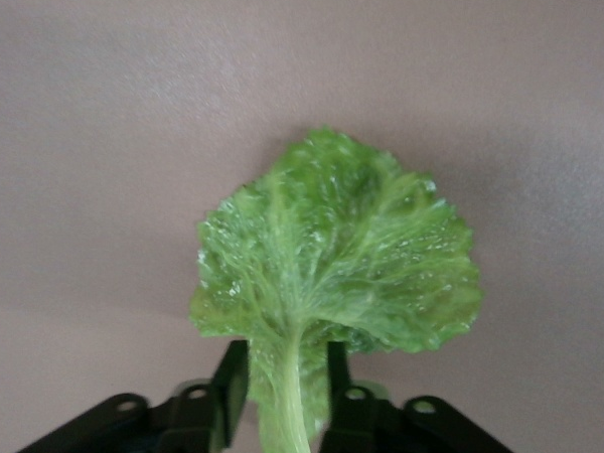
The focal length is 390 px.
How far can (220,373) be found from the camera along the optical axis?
5.32 inches

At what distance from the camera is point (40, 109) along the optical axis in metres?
0.182

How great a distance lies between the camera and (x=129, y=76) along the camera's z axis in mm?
175

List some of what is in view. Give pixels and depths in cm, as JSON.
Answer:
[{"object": "lettuce", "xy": [336, 257], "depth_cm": 17.4}]

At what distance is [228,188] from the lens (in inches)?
7.26

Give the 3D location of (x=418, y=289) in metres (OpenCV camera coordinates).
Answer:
(0.051, 0.027, 0.169)

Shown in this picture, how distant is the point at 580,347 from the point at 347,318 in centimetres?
12.2

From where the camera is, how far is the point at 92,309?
8.10 inches

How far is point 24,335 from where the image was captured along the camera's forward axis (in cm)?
21.3

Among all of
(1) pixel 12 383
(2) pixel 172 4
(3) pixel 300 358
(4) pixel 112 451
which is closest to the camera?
(4) pixel 112 451

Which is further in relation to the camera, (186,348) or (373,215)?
(186,348)

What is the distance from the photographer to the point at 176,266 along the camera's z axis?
0.196 meters

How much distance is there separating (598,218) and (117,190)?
8.85 inches

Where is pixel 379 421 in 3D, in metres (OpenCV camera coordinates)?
(0.022, 0.057, 0.112)

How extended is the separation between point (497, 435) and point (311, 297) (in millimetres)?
133

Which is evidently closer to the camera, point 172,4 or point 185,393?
point 185,393

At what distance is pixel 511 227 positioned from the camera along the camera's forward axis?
178 millimetres

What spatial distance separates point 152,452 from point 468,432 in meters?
0.085
